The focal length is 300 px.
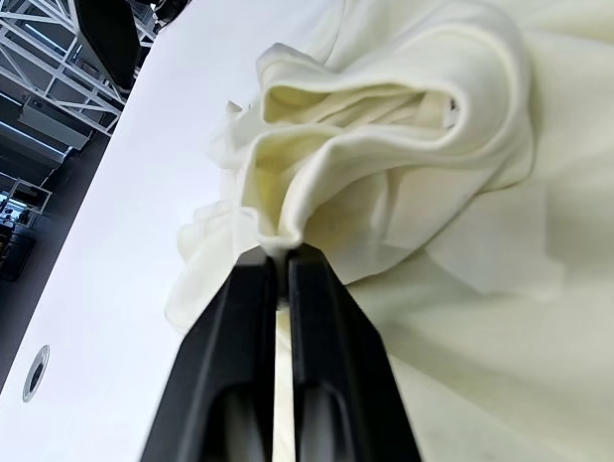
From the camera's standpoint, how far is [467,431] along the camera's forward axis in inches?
3.68

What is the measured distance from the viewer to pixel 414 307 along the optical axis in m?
0.110

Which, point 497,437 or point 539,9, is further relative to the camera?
point 539,9

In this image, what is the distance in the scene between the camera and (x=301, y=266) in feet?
0.245

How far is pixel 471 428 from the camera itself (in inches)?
3.67

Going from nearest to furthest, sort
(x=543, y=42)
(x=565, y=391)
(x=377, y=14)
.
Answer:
1. (x=565, y=391)
2. (x=543, y=42)
3. (x=377, y=14)

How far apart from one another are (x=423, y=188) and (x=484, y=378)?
0.067 metres

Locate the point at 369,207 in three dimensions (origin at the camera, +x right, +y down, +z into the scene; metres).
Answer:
(0.023, -0.009, 0.109)

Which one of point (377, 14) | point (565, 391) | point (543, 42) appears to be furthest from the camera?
point (377, 14)

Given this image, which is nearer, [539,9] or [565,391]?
[565,391]

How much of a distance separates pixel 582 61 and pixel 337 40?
0.127 meters

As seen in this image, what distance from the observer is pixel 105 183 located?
50.2cm

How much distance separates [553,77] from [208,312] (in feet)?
0.487

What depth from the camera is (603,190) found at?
0.328 feet

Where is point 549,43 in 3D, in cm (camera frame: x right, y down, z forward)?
(9.6, -7.4, 12.2)

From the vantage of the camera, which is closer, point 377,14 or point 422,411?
point 422,411

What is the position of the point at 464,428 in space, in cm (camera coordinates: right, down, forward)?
(5.0, 6.3, 9.4)

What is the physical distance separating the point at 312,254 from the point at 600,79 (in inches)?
5.29

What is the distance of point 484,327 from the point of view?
0.336 ft

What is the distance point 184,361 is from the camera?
59mm

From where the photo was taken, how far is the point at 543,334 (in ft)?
0.306

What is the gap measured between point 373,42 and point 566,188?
0.121 metres

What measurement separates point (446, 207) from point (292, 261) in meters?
0.065
